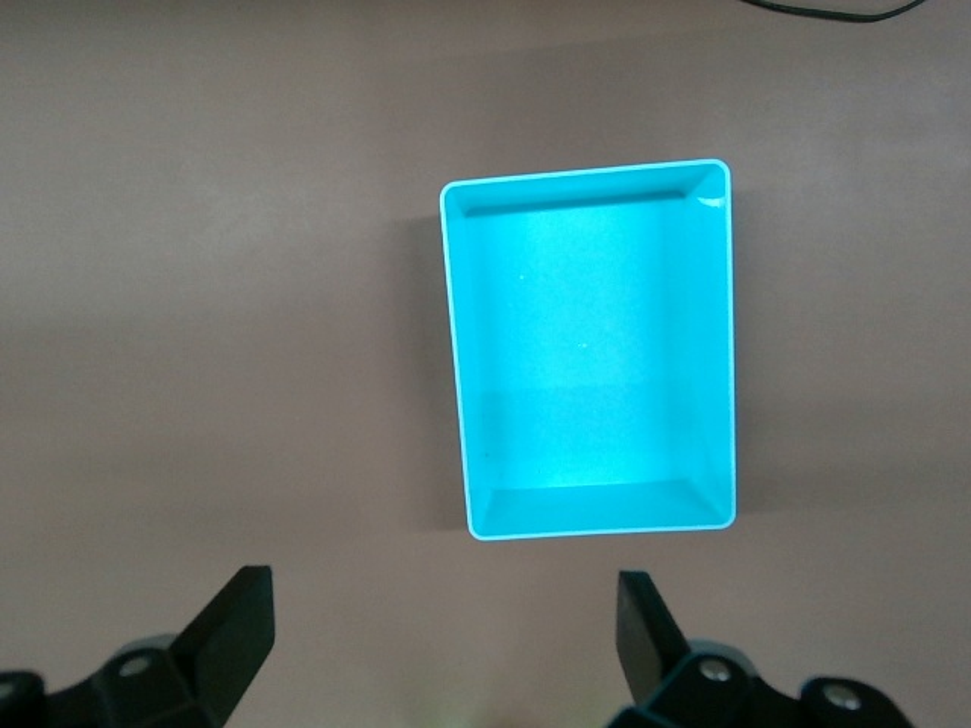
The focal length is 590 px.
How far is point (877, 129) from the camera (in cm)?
57.0
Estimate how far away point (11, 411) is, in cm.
66.8
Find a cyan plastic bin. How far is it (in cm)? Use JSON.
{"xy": [587, 273], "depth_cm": 60.7}
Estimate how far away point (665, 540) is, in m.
0.644
